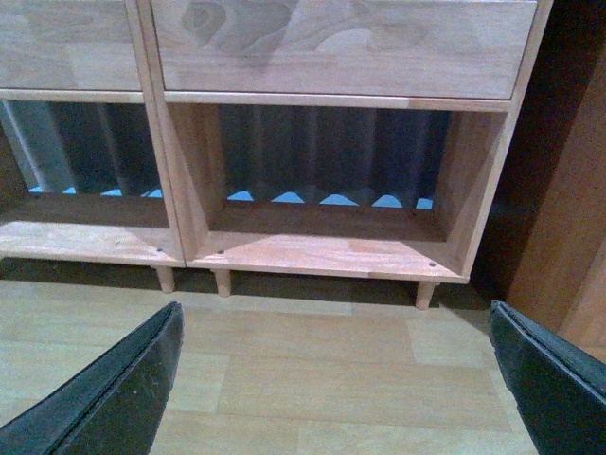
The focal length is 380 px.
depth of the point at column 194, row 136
75.8 cm
